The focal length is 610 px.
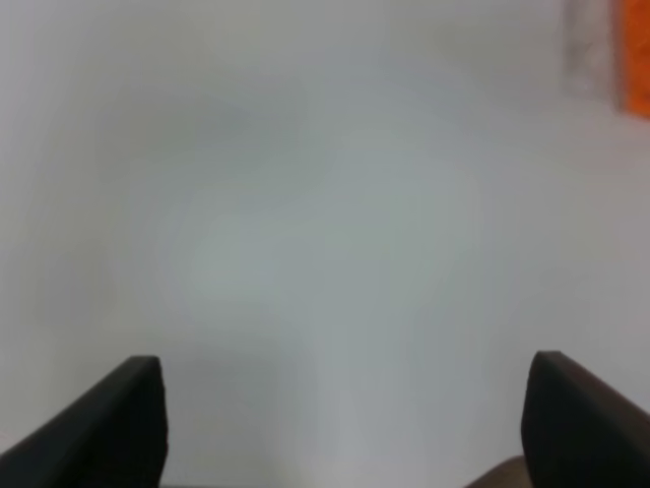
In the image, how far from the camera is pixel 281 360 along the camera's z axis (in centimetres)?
29.6

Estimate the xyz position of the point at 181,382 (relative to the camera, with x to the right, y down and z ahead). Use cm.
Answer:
(-6.9, 6.3, 28.8)

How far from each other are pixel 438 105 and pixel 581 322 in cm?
14.8

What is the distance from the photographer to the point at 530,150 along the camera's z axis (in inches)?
14.20

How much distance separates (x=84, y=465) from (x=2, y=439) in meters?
0.230

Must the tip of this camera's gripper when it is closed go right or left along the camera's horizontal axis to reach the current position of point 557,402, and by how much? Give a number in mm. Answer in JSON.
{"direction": "right", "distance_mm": 36}

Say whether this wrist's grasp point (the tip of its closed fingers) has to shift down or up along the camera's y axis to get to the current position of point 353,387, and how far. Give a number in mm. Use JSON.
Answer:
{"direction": "down", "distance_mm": 37}

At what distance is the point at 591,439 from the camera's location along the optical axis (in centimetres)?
9.7

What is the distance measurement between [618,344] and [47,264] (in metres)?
0.290

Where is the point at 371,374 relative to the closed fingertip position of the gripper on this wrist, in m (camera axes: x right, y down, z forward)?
(0.016, 0.031, 0.173)

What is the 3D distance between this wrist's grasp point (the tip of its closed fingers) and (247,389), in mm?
174

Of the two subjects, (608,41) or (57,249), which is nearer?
(57,249)

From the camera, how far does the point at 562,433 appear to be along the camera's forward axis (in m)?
0.107

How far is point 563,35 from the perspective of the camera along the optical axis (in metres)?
0.401

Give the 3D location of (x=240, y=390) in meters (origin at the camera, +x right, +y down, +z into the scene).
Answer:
(-0.042, 0.067, 0.289)

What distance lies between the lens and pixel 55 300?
300 millimetres

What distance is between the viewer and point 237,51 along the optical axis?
0.372 m

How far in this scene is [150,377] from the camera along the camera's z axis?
0.113m

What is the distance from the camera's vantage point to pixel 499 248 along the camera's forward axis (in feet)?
1.088

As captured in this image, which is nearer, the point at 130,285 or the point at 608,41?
the point at 130,285

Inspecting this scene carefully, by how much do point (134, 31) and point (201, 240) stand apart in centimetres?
14.5

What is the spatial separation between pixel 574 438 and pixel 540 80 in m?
0.324

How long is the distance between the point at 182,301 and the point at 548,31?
0.288 m

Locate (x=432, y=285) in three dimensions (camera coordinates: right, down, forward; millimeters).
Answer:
(53, 20, 319)
